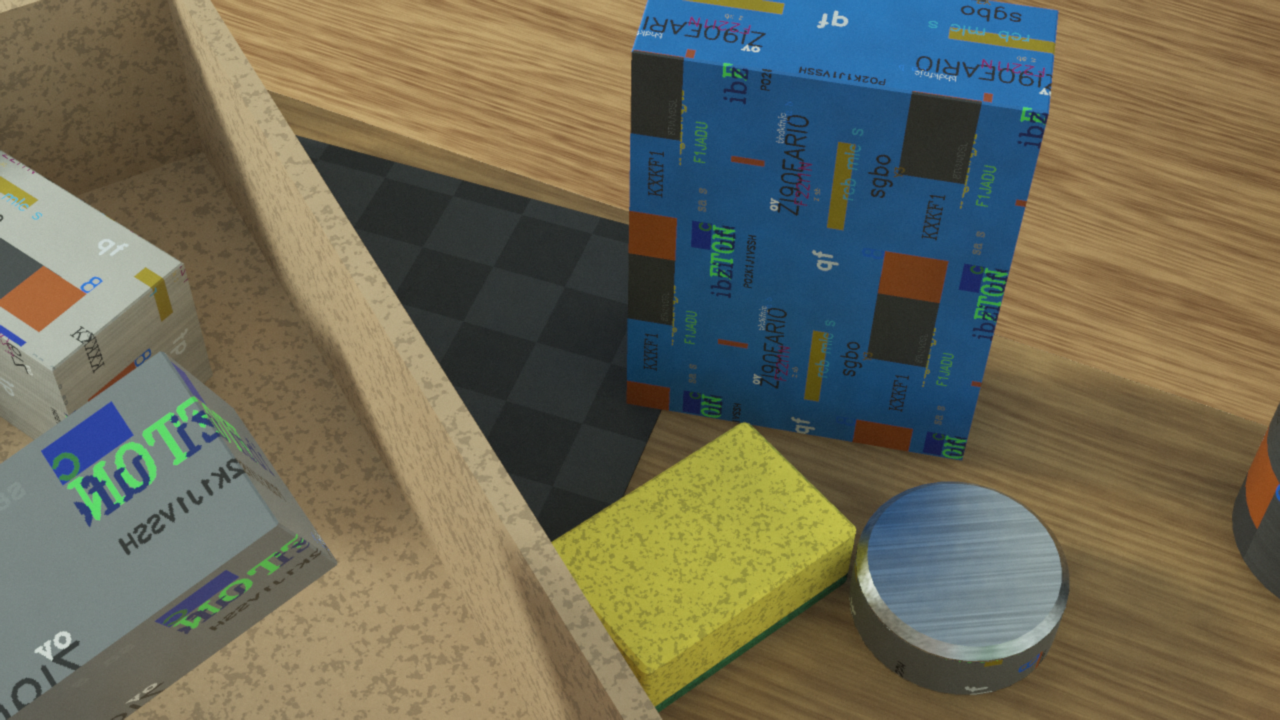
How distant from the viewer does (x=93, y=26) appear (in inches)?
32.85

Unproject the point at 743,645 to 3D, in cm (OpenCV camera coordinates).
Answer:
(4.1, 11.4, 74.0)

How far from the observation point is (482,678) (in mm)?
732

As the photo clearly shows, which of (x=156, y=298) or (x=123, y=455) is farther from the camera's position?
(x=156, y=298)

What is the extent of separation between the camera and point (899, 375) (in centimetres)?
77.1

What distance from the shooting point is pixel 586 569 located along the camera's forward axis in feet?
2.37

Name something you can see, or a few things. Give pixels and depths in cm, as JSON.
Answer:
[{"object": "box", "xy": [829, 209], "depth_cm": 70.6}]

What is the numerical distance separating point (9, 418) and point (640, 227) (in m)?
0.29

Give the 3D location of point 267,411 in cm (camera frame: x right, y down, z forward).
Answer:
(-16.4, 2.3, 81.5)

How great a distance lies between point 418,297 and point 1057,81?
1288 millimetres

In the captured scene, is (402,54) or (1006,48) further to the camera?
(402,54)

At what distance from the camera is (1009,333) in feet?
5.79

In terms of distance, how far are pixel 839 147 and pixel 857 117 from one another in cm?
1.7

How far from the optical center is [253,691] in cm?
72.7

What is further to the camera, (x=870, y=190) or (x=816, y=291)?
(x=816, y=291)

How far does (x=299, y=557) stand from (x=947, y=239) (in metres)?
0.28

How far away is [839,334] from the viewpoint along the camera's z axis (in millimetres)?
759

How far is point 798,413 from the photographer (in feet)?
2.64
